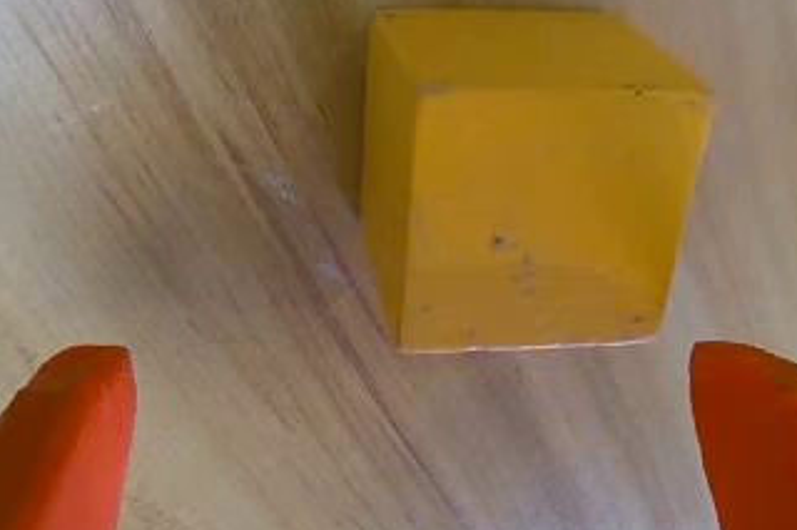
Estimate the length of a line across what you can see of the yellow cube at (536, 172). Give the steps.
True span ≈ 5.1 cm
Endpoints: (536, 13), (536, 344)
Span in pixels = 344 - 13 = 331 px
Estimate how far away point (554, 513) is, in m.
0.218
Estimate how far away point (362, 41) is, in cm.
15.5
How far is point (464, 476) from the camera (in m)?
0.208
